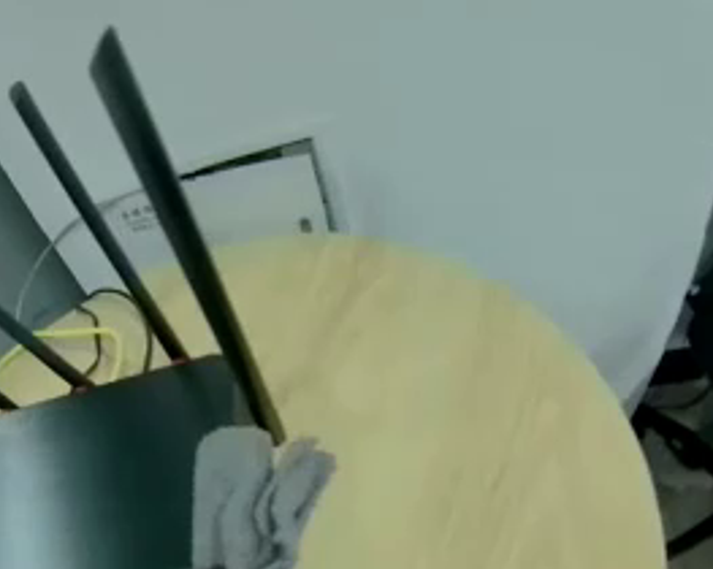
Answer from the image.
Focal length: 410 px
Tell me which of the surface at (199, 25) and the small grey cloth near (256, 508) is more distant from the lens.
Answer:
surface at (199, 25)
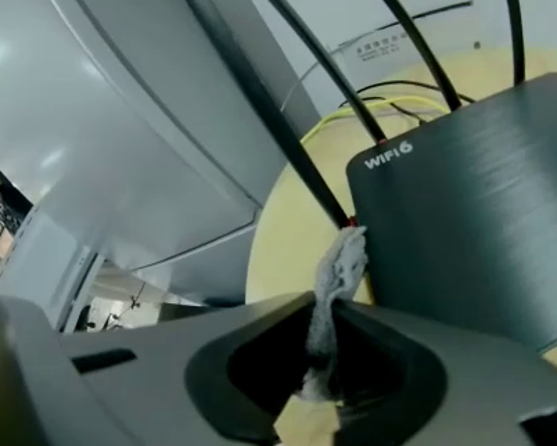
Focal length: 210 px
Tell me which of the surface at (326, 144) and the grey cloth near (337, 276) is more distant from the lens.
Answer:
surface at (326, 144)
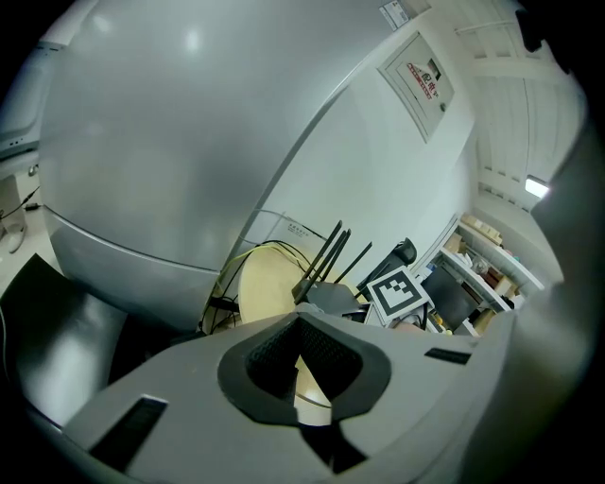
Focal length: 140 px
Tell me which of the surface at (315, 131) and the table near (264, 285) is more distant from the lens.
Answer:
surface at (315, 131)
